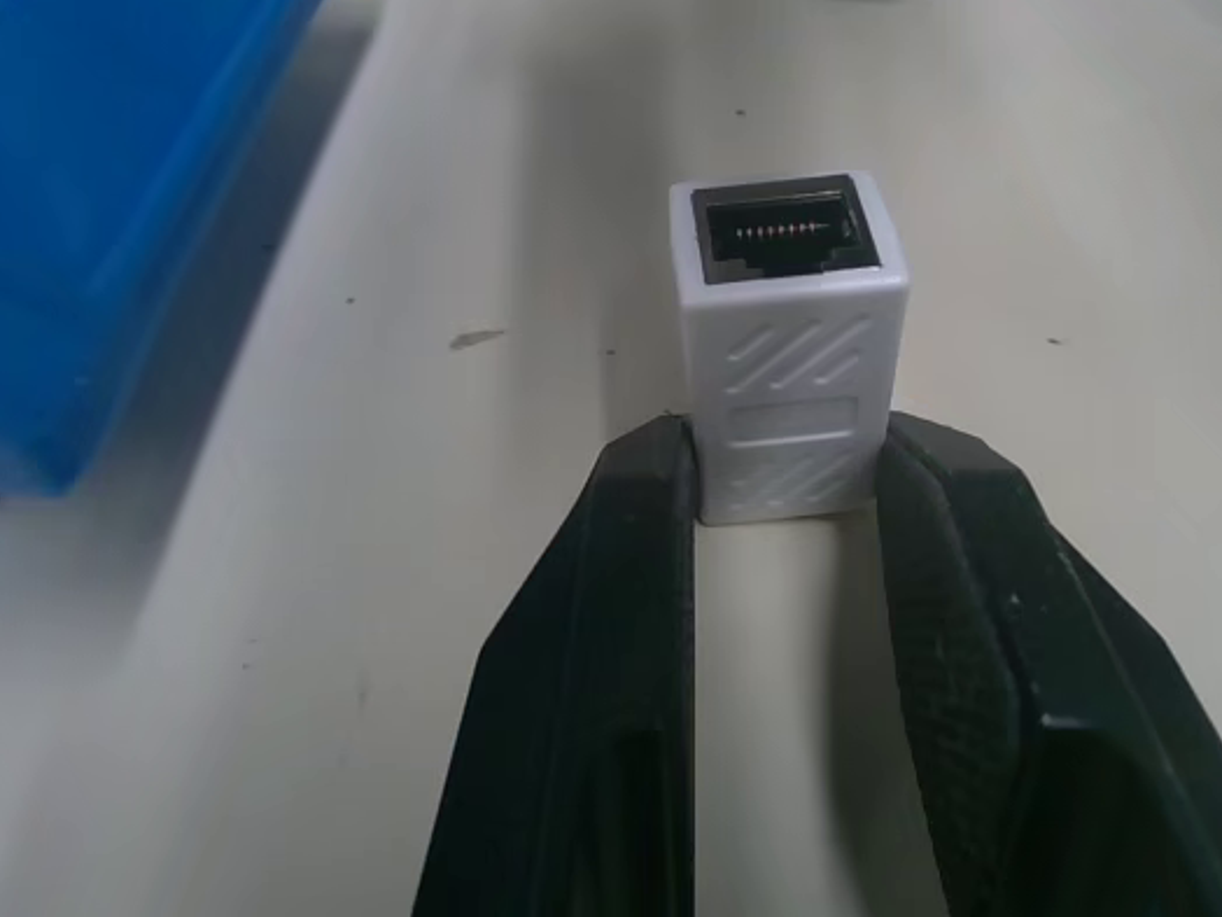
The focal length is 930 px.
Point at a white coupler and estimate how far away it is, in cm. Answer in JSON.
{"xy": [794, 358], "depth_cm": 8.6}
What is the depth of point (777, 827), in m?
0.08
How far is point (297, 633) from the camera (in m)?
0.10
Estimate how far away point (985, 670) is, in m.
0.06
